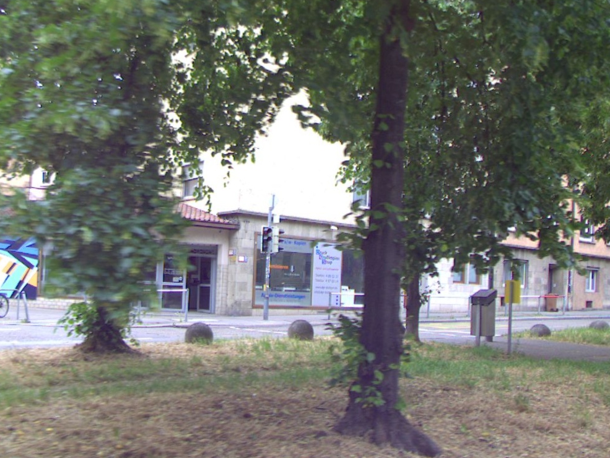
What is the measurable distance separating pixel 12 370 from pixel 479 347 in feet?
26.1

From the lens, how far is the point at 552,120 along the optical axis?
230 inches

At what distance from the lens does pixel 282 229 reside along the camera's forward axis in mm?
23044

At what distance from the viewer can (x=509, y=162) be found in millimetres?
5207

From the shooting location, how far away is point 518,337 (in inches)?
559

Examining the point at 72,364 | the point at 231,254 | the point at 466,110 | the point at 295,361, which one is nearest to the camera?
the point at 466,110

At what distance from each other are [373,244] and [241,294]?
1767cm

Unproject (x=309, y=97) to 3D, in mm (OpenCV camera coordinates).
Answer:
(10, -777, 3889)

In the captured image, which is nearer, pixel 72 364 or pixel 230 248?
pixel 72 364

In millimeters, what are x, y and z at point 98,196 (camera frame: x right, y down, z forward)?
(-1022, -158, 2919)

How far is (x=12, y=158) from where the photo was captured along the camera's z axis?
3204mm

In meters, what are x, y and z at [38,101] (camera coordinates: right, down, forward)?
(-1.55, -0.72, 3.41)

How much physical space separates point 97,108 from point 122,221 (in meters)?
0.62

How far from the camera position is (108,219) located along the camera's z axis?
2828 millimetres

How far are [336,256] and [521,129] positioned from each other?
2003 centimetres

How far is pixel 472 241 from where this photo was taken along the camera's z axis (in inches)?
203

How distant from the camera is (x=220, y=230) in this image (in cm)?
2175

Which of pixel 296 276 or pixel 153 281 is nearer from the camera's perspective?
pixel 153 281

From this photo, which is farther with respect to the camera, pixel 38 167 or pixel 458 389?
pixel 458 389

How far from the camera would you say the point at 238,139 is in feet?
28.0

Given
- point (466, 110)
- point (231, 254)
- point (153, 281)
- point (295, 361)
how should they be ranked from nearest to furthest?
point (153, 281) < point (466, 110) < point (295, 361) < point (231, 254)

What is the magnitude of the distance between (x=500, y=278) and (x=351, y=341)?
27.3 feet

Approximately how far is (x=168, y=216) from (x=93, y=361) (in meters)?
4.57
